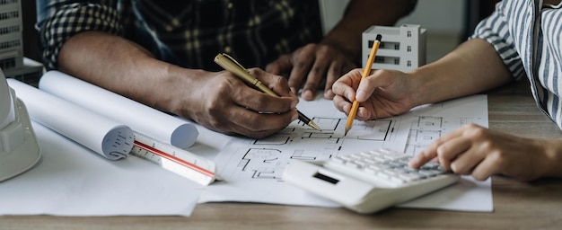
the white calculator @ column 369, row 180 long side - 0.6 feet
the yellow pencil @ column 363, row 76 vs the white calculator @ column 369, row 180 farther - the yellow pencil
est. length of the ballpoint pen @ column 254, row 82 - 0.5 feet
